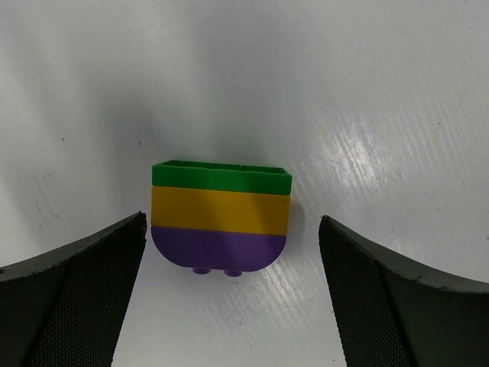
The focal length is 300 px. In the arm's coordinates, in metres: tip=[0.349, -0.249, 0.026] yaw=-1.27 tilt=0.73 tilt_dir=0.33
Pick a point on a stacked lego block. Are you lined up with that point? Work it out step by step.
Stacked lego block: pixel (221, 214)
Spot straight below the gripper: (231, 220)
Error right in the picture ≈ -0.003 m
Error up in the picture ≈ 0.006 m
Picture right, in the arm's axes = (cos(yaw), sin(yaw)) = (cos(-1.27), sin(-1.27)) = (0.296, -0.955)
Picture up, in the arm's axes = (-sin(yaw), cos(yaw)) = (0.955, 0.296)
Move = error right · picture right + error up · picture up = -0.003 · (0.296, -0.955) + 0.006 · (0.955, 0.296) = (0.005, 0.005) m
New position = tip + move = (0.349, -0.249) + (0.005, 0.005) = (0.354, -0.244) m
Distance to move = √(0.005² + 0.005²) = 0.007 m
Lined up (within 0.02 m)? 0.007 < 0.02, so yes
